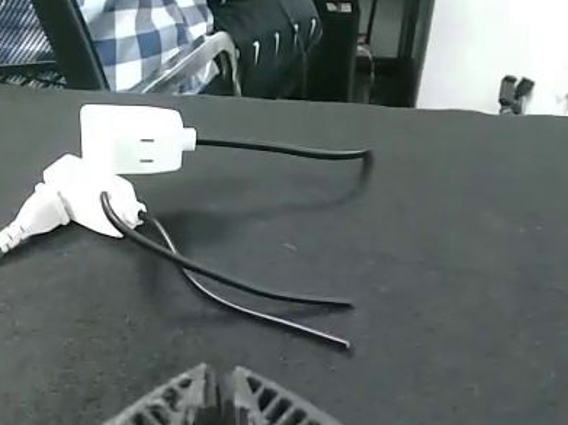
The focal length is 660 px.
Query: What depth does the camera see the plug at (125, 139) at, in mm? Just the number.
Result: 305
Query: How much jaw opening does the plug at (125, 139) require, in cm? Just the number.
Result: 3.1
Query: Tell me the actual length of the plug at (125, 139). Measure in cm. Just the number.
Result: 5.4
